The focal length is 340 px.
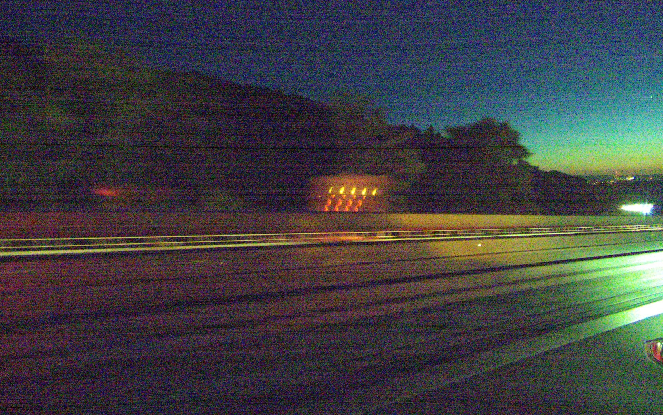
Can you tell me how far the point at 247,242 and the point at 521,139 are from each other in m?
68.9

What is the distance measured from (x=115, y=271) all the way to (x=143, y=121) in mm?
38891

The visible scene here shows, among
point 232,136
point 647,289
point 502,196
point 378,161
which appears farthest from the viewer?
point 502,196

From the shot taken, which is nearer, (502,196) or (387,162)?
(387,162)

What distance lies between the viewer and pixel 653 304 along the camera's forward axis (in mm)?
5586

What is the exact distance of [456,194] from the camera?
55715mm

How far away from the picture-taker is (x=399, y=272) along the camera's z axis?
3.63 meters

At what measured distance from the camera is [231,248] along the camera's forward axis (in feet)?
9.30

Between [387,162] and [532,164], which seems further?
[532,164]

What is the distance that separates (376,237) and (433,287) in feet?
2.93

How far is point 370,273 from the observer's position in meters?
3.41

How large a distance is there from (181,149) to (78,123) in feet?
36.7

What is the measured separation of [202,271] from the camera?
2.64 m

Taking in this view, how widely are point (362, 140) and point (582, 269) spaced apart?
38470 mm

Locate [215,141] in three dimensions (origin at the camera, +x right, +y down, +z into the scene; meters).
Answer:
(-16.92, -9.36, 48.60)

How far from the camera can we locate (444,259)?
12.9ft

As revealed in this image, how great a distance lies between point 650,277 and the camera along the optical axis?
760 cm

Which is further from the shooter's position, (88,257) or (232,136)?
(232,136)

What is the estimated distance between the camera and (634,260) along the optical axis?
265 inches

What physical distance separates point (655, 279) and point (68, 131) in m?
33.0

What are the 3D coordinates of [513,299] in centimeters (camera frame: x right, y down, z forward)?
(261, 125, 494)

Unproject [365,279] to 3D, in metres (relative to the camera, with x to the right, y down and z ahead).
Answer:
(0.32, 0.67, 3.40)

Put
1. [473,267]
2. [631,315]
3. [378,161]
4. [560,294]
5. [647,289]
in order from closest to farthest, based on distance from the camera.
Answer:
[473,267] < [631,315] < [560,294] < [647,289] < [378,161]
